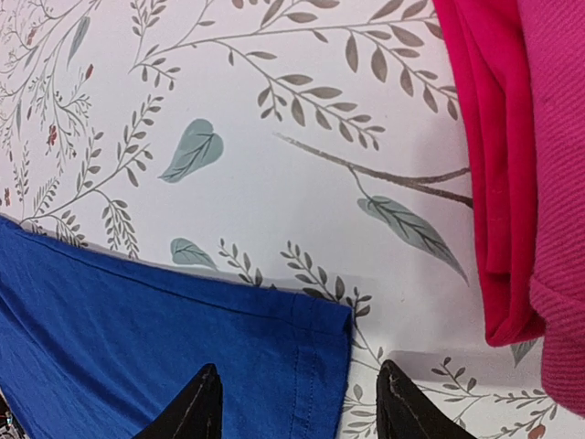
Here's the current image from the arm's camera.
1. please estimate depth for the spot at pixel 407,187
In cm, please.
Roughly 8.6 cm from the viewpoint.
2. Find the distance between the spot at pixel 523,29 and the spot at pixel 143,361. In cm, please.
~19.8 cm
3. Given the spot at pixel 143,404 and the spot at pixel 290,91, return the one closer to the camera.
The spot at pixel 290,91 is nearer.
